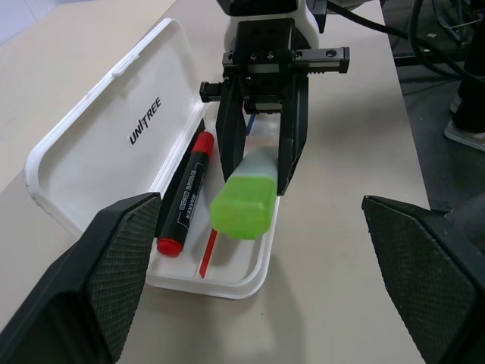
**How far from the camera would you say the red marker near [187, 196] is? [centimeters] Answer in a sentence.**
From where the picture was taken, the red marker near [187, 196] is about 21.0 cm away.

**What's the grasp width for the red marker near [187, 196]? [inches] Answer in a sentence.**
The real-world width of the red marker near [187, 196] is close to 0.6 in.

